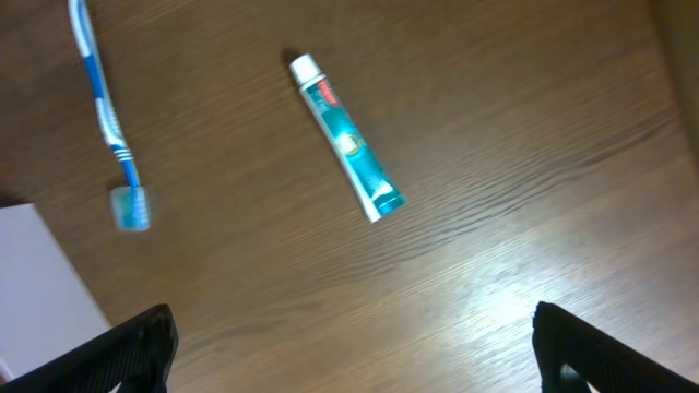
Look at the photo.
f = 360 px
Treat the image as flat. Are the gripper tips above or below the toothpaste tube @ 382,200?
below

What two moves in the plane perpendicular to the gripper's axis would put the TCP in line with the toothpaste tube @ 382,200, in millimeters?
right by 30; down by 58

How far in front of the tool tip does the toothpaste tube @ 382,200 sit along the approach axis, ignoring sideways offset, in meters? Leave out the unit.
0.20

